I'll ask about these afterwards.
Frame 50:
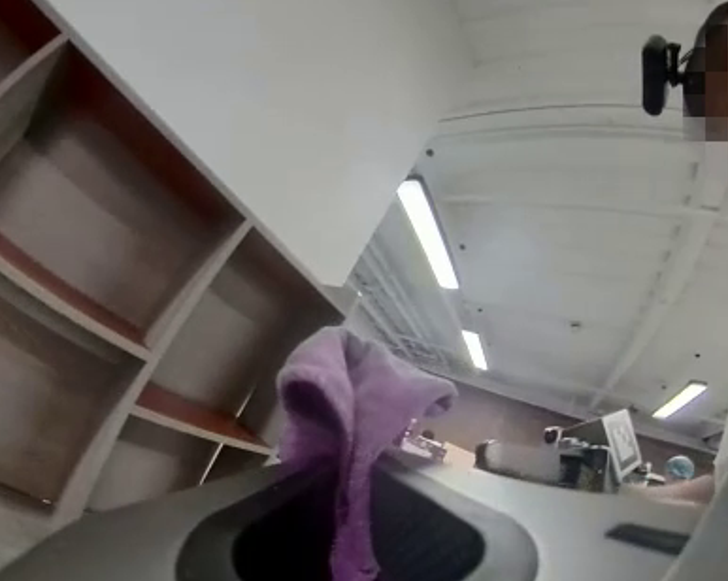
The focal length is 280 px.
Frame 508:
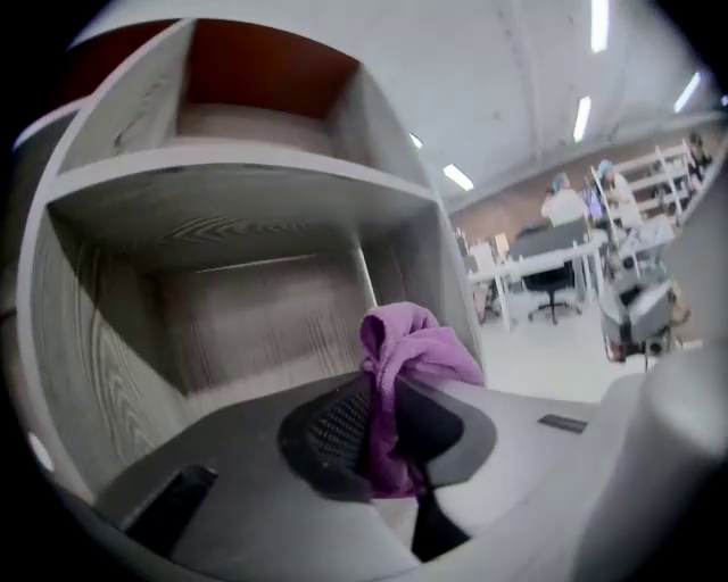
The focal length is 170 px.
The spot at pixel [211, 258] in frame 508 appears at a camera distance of 5.3 in.
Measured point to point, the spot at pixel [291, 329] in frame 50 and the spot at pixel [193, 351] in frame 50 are 8.7 in apart.
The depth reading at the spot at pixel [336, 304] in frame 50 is 21.4 in.
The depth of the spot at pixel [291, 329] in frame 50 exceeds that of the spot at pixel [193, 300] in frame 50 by 11.7 in.
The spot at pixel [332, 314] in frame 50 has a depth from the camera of 21.8 in.
